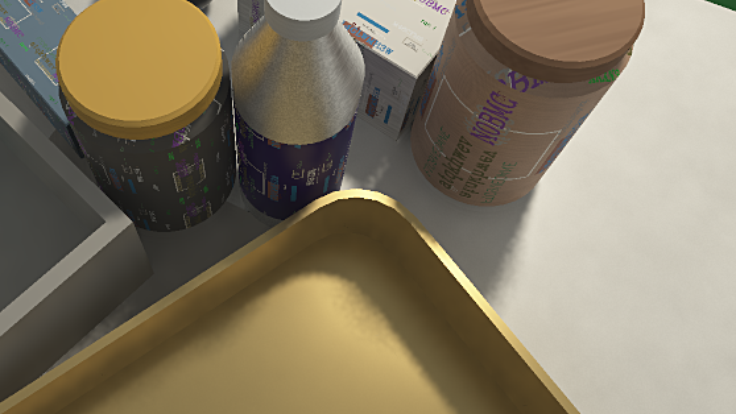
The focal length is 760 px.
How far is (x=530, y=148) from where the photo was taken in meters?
0.38

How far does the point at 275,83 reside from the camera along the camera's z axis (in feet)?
1.01

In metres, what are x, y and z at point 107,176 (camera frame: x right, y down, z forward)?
(-0.127, -0.015, 0.359)

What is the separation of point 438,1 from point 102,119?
20.1 cm

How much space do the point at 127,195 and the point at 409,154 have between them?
0.17 meters

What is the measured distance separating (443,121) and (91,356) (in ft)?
0.68

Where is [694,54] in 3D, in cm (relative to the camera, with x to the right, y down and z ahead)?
(21.0, -9.9, 51.4)

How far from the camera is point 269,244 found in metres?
0.38

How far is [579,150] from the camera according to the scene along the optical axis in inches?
18.68

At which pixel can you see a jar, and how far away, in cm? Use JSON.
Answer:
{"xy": [524, 63], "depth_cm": 32.6}

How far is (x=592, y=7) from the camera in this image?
1.100 feet

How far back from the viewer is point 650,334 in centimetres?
43.3

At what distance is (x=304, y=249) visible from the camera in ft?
1.39

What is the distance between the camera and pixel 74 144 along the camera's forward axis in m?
0.41
